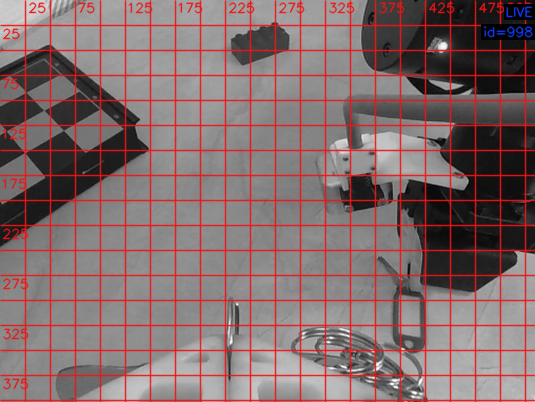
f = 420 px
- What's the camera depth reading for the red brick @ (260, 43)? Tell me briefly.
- It's 19.0 inches away.
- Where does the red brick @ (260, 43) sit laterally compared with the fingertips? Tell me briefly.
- Roughly 1.6 inches right.
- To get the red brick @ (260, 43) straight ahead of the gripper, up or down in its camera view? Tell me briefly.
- That's a move up.
